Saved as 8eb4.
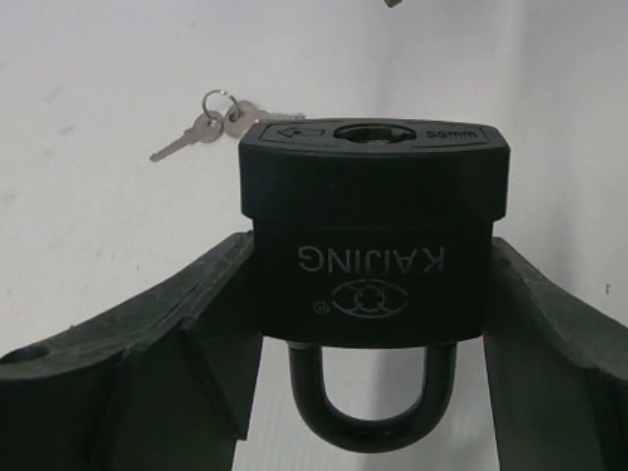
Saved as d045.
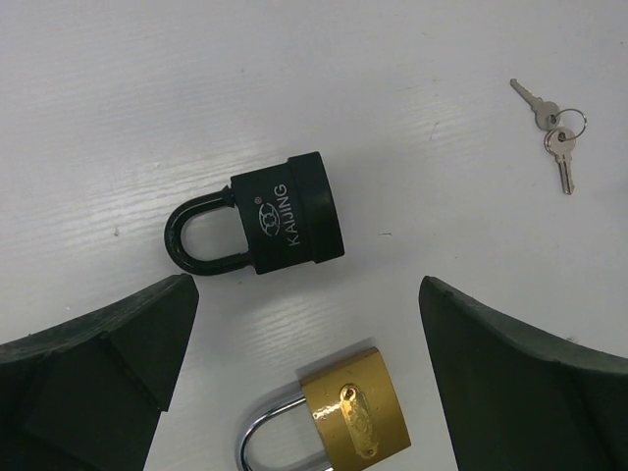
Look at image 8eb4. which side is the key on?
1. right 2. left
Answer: 2. left
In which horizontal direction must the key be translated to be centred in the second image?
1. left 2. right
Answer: 1. left
